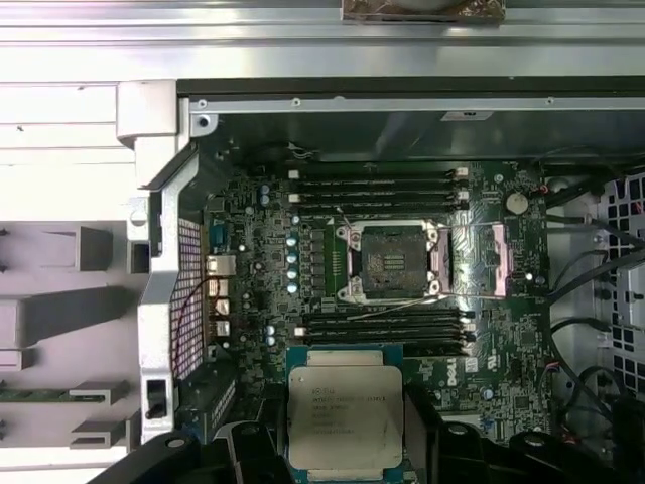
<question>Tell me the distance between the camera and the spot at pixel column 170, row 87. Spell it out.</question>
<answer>Twenty-one centimetres.</answer>
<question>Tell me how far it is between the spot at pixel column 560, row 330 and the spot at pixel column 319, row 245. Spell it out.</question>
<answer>Twenty-four centimetres.</answer>
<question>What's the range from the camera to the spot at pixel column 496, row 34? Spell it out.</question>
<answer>Forty centimetres.</answer>
